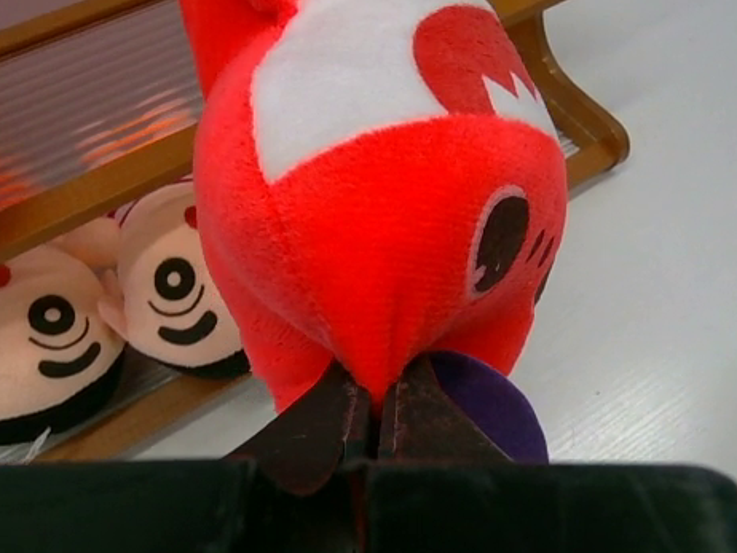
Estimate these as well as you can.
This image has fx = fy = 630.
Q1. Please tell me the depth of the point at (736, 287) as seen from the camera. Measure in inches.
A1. Around 16.2 inches.

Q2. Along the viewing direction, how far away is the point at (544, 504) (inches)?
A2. 1.3 inches, roughly.

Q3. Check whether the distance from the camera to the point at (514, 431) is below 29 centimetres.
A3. Yep.

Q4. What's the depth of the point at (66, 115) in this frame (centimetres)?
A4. Roughly 37.3 centimetres.

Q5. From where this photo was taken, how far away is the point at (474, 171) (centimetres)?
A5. It's roughly 11.0 centimetres from the lens.

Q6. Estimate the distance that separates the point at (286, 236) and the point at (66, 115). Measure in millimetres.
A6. Roughly 325 millimetres.

